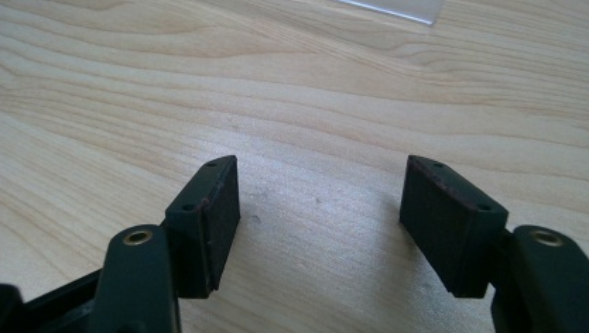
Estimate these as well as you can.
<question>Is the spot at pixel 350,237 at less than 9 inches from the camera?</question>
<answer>yes</answer>
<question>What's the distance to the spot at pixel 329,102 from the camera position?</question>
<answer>5.3 inches</answer>
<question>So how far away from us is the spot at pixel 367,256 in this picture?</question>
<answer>4.0 inches</answer>
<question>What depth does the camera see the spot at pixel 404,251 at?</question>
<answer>4.0 inches</answer>
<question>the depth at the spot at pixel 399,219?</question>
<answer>4.2 inches</answer>
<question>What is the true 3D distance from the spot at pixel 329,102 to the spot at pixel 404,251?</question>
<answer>2.7 inches</answer>
